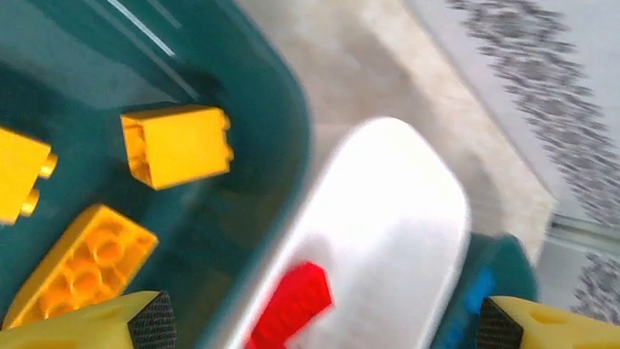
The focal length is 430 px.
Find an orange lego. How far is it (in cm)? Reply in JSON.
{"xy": [177, 145], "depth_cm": 20.0}
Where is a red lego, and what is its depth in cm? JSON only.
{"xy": [301, 296], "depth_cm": 27.8}
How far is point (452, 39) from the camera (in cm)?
36.2
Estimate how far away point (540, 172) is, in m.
0.54
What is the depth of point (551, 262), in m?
0.67
